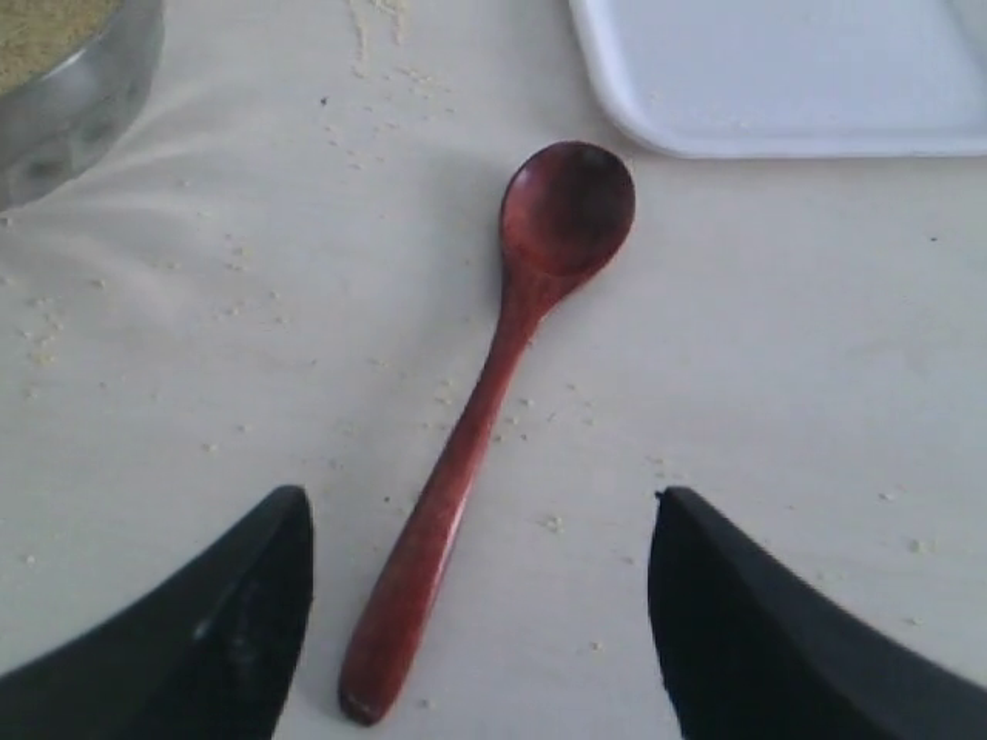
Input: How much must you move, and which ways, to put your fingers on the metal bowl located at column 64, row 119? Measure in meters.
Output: The fingertips need to go 0.101m to the left, 0.057m up and 0.092m forward.
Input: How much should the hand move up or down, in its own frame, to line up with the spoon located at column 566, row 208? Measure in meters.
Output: The up/down move of the end effector in its own frame that lines it up with the spoon located at column 566, row 208 is 0.024m up.
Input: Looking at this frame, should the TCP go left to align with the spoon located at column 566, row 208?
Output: No.
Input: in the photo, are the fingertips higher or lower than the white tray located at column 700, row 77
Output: The fingertips are lower in the photo.
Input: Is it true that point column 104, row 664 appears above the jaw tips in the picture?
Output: No.
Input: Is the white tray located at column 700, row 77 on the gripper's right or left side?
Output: Right, that's it.
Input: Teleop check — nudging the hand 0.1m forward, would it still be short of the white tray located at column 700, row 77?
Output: Yes.
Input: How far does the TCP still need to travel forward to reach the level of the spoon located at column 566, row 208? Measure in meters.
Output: 0.149m.
